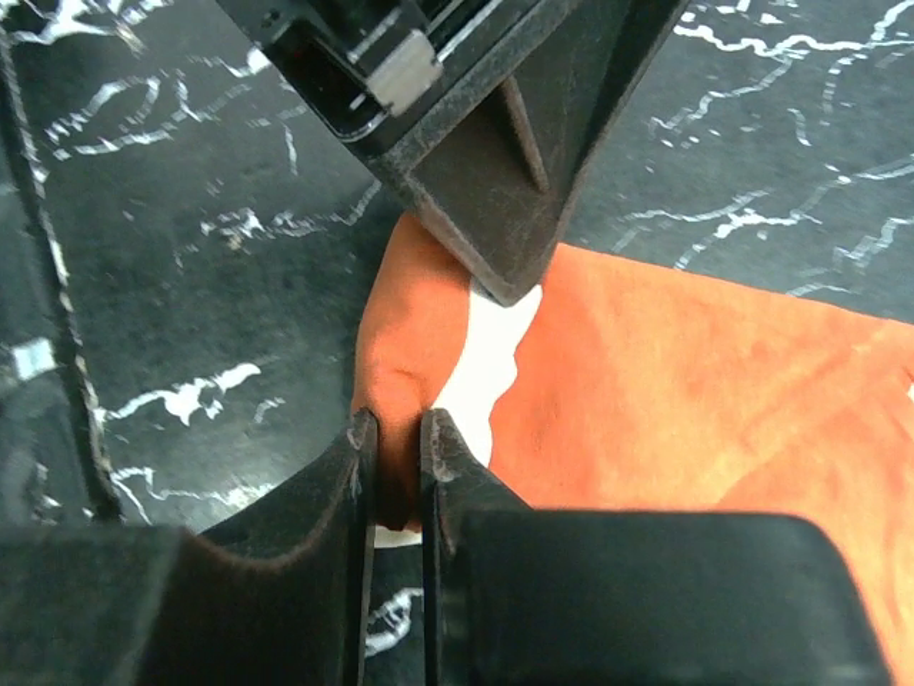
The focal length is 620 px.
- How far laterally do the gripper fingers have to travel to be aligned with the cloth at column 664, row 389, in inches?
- 2.8 in to the right.
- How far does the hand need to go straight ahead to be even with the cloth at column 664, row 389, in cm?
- 1.7 cm.
